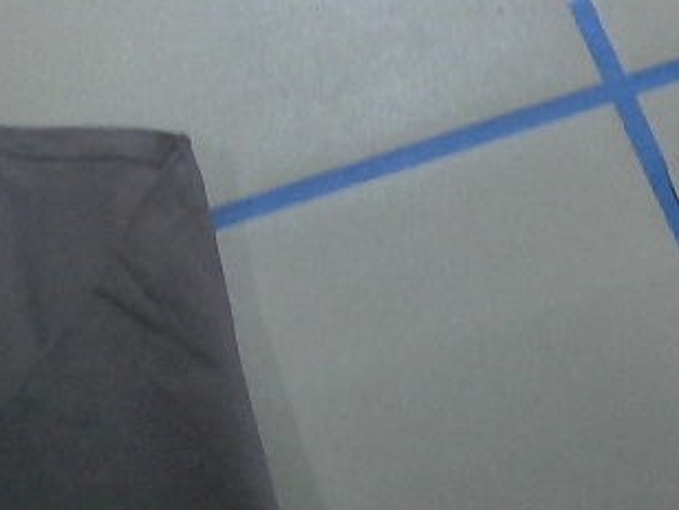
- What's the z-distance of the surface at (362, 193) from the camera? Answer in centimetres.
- About 42.3 cm.
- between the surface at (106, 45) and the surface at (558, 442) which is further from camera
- The surface at (106, 45).
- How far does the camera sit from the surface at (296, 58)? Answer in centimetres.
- About 44.5 cm.
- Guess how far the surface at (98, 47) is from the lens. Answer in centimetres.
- About 44.9 cm.
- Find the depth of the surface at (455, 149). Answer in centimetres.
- About 42.9 cm.
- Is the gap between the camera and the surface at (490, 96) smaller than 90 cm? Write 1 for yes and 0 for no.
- 1
